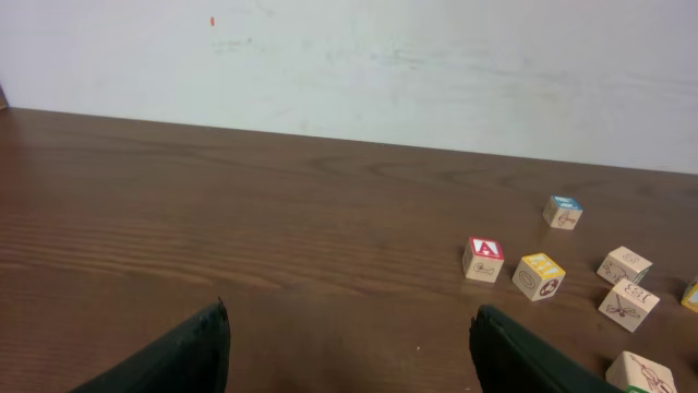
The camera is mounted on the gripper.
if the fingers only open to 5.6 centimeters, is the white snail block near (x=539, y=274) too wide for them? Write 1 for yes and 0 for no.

0

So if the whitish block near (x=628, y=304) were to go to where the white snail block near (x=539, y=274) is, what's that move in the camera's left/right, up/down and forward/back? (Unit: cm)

7.2 to the left; 2.3 up; 1.4 forward

